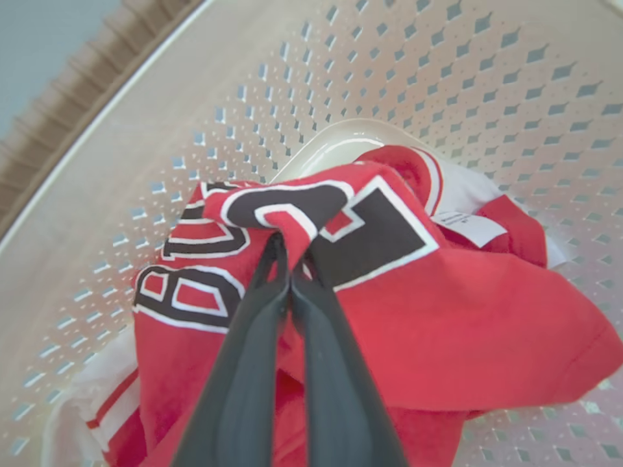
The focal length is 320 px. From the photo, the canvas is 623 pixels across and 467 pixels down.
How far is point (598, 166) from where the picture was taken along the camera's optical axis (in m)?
0.165

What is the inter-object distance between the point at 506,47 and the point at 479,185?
9.5cm

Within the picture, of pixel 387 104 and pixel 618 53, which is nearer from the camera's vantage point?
pixel 618 53

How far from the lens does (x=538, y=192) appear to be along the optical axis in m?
0.201

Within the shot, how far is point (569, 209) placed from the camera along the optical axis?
0.632 ft

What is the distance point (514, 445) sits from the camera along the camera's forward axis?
182mm

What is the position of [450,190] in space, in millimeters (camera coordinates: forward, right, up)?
(220, 92, 29)

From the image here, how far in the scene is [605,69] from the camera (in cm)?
13.0

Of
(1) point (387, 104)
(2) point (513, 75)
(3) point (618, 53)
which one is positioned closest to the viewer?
(3) point (618, 53)

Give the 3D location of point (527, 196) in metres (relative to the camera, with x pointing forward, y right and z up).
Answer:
(0.209, 0.135, 0.023)

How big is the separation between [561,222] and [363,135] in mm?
132

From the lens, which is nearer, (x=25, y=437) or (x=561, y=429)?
(x=561, y=429)

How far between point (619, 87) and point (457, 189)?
3.80 inches

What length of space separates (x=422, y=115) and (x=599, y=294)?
0.139 meters

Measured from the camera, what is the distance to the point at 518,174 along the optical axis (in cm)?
20.1

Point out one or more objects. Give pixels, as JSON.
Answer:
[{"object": "basket", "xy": [318, 78]}, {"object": "red jersey", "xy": [447, 324]}]

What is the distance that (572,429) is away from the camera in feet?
0.538

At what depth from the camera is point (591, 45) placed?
0.126 m
